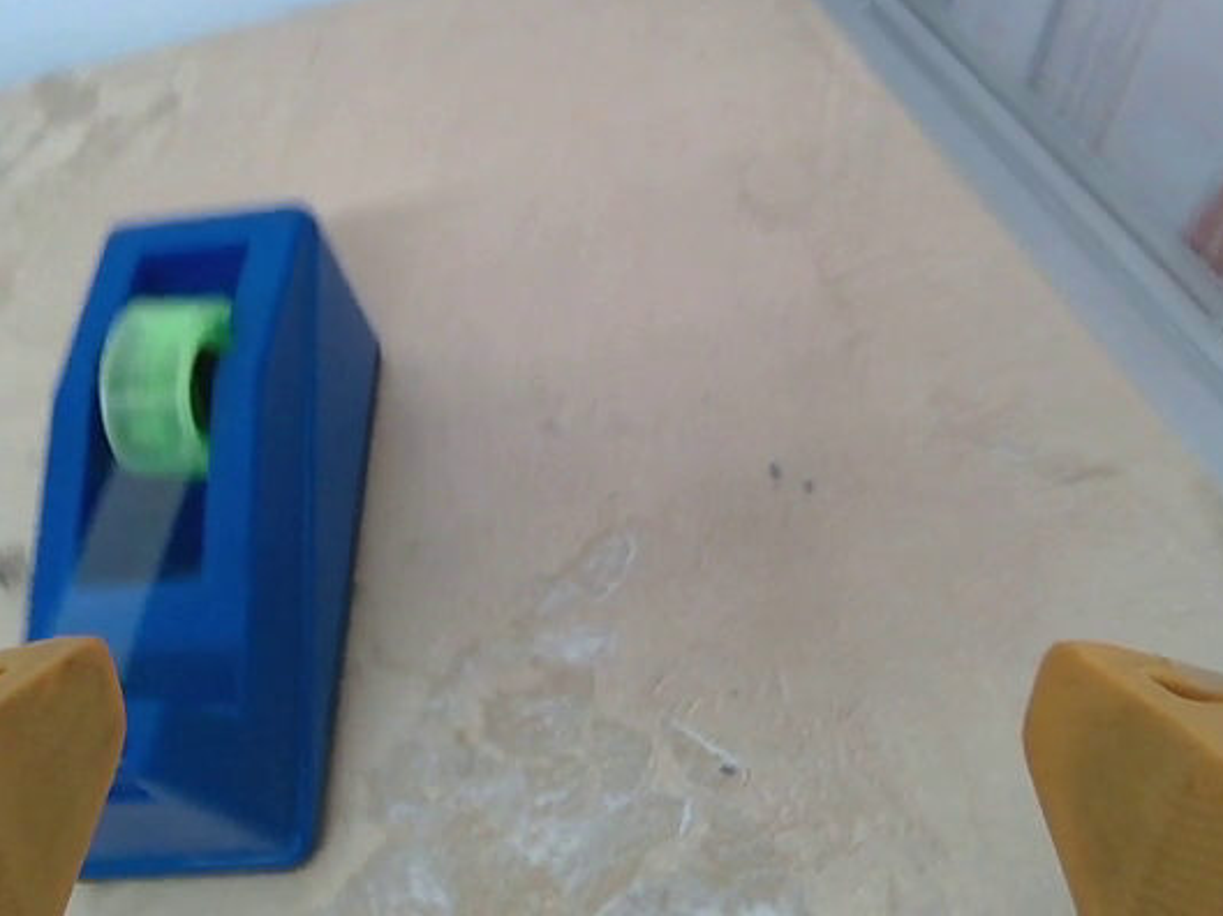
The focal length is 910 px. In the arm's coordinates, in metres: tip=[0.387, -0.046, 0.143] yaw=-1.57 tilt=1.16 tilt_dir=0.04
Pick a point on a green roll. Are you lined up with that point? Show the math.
Green roll: pixel (156, 385)
Going straight down, the gripper lands at: (642, 900)
Gap right in the picture ~ -0.098 m
Gap up in the picture ~ 0.088 m
Picture right, in the arm's axes = (cos(yaw), sin(yaw)) = (cos(-1.57), sin(-1.57)) = (0.001, -1.000)
Picture up, in the arm's axes = (-sin(yaw), cos(yaw)) = (1.000, 0.001)
Move = gap right * picture right + gap up * picture up = -0.098 * (0.001, -1.000) + 0.088 * (1.000, 0.001) = (0.088, 0.098) m
Goal = tip + move = (0.387, -0.046) + (0.088, 0.098) = (0.475, 0.052) m
Distance to move = sqrt(0.088**2 + 0.098**2) = 0.132 m
Lined up (within 0.02 m)? 0.132 >= 0.02, so no
